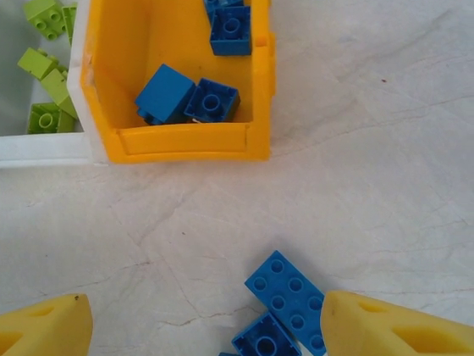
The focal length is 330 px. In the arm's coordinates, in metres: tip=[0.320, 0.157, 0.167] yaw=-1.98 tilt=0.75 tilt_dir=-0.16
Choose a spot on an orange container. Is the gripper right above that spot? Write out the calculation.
Orange container: at (187, 141)
Spot straight below the gripper: (250, 289)
Gap right in the picture ~ -0.037 m
Gap up in the picture ~ 0.098 m
Picture right, in the arm's axes = (cos(yaw), sin(yaw)) = (cos(-1.98), sin(-1.98)) = (-0.398, -0.917)
Picture up, in the arm's axes = (-sin(yaw), cos(yaw)) = (0.917, -0.398)
Move = gap right * picture right + gap up * picture up = -0.037 * (-0.398, -0.917) + 0.098 * (0.917, -0.398) = (0.105, -0.005) m
New position = tip + move = (0.320, 0.157) + (0.105, -0.005) = (0.425, 0.152) m
Distance to move = sqrt(0.105**2 + (-0.005)**2) = 0.105 m
Lined up (within 0.02 m)? 0.105 >= 0.02, so no
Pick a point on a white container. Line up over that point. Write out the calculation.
White container: at (35, 148)
Spot straight below the gripper: (250, 289)
Gap right in the picture ~ -0.163 m
Gap up in the picture ~ 0.106 m
Picture right, in the arm's axes = (cos(yaw), sin(yaw)) = (cos(-1.98), sin(-1.98)) = (-0.398, -0.917)
Picture up, in the arm's axes = (-sin(yaw), cos(yaw)) = (0.917, -0.398)
Move = gap right * picture right + gap up * picture up = -0.163 * (-0.398, -0.917) + 0.106 * (0.917, -0.398) = (0.162, 0.107) m
New position = tip + move = (0.320, 0.157) + (0.162, 0.107) = (0.482, 0.264) m
Distance to move = sqrt(0.162**2 + 0.107**2) = 0.194 m
Lined up before moving (within 0.02 m)? 0.194 >= 0.02, so no
